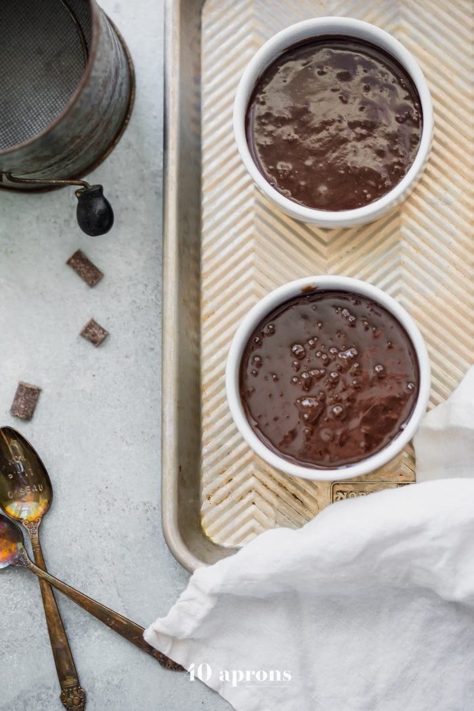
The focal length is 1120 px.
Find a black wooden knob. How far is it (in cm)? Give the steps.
Pixel: (94, 211)
Endpoints: (89, 187), (99, 235)
Span in pixels = sqrt((99 - 89)^2 + (235 - 187)^2) = 49 px
Actual span: about 2.2 cm
Distance = focal length * actual span / span in pixels = 1120 * 2.2 / 49 = 50.3 cm
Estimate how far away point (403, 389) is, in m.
0.48
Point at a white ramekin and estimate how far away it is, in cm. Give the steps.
Pixel: (315, 32)
Endpoints: (309, 19), (357, 225)
Span in pixels = sqrt((357 - 309)^2 + (225 - 19)^2) = 212 px
Actual span: about 9.1 cm
Distance = focal length * actual span / span in pixels = 1120 * 9.1 / 212 = 48.1 cm
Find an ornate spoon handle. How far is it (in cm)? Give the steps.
Pixel: (103, 615)
Endpoints: (19, 556), (182, 669)
Span in pixels = sqrt((182 - 19)^2 + (669 - 556)^2) = 198 px
Actual span: about 9.4 cm
Distance = focal length * actual span / span in pixels = 1120 * 9.4 / 198 = 53.2 cm
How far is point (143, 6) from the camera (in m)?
0.54
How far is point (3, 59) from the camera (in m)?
0.52
